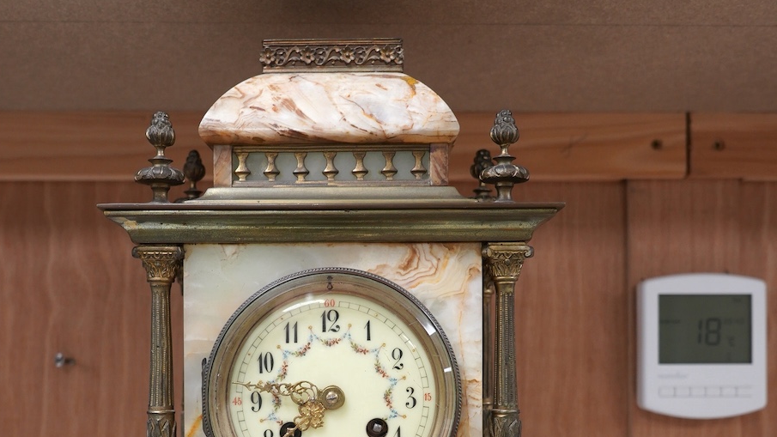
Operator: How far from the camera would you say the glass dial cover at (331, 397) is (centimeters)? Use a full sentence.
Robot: Relative to the camera, the glass dial cover at (331, 397) sits at a depth of 73.6 cm.
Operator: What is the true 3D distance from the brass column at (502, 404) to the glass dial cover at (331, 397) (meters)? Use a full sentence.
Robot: The vector from the brass column at (502, 404) to the glass dial cover at (331, 397) has a length of 0.093 m.
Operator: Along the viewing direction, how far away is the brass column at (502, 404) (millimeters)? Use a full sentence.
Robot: From where the picture was taken, the brass column at (502, 404) is about 743 mm away.
